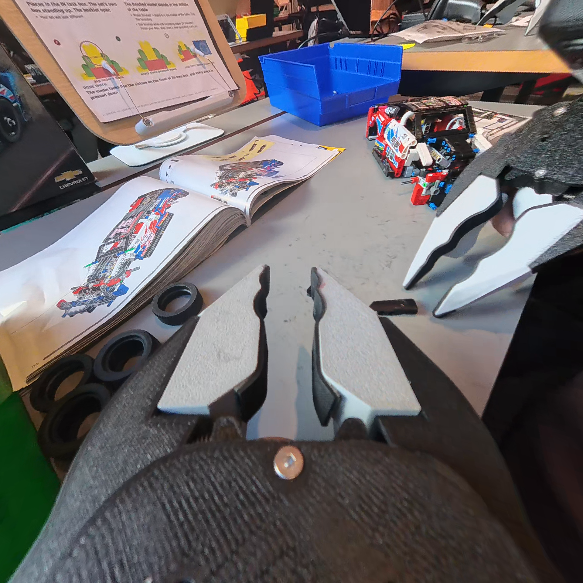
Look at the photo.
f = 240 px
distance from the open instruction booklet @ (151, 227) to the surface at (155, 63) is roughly 35.7 cm
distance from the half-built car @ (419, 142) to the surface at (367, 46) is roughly 44.2 cm
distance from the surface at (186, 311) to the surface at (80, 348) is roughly 9.2 cm
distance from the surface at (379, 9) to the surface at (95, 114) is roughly 179.7 cm
